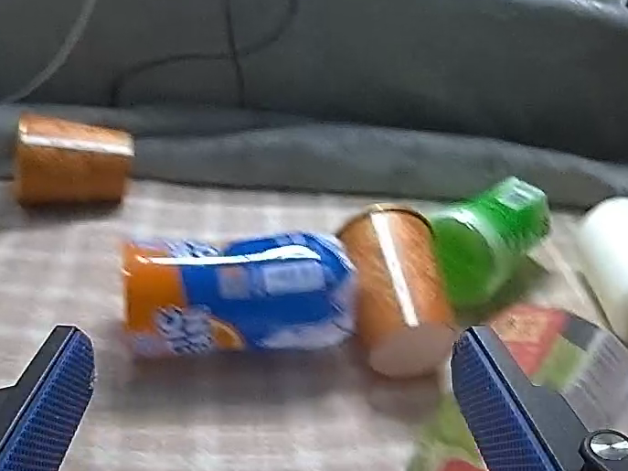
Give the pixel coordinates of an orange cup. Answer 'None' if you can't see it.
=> (399, 294)
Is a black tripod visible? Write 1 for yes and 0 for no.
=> 0
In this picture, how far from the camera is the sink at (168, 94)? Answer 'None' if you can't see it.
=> None
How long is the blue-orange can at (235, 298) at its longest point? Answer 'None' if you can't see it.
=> I'd put the blue-orange can at (235, 298) at 11.7 centimetres.
